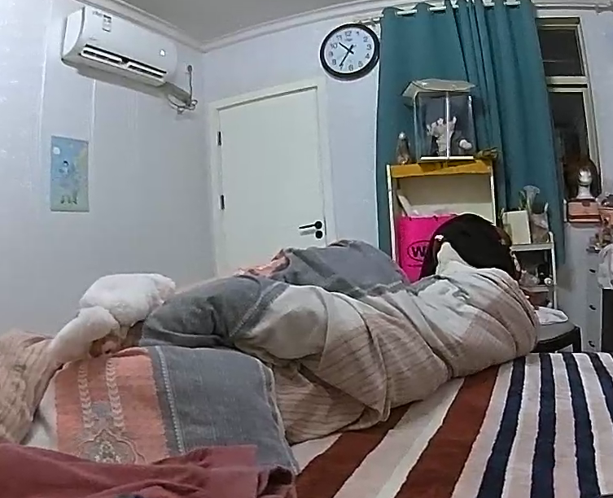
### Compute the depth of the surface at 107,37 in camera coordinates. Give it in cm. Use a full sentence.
The distance between the lens and the surface at 107,37 is 259.8 cm.

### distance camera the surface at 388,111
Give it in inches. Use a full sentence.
The depth of the surface at 388,111 is 123.5 in.

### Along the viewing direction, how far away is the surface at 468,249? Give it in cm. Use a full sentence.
The z-distance from the camera to the surface at 468,249 is 206.8 cm.

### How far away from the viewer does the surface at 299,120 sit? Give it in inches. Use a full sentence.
From where the picture was taken, the surface at 299,120 is about 137.5 in away.

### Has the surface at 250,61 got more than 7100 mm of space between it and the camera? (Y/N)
N

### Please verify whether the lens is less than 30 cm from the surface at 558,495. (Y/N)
N

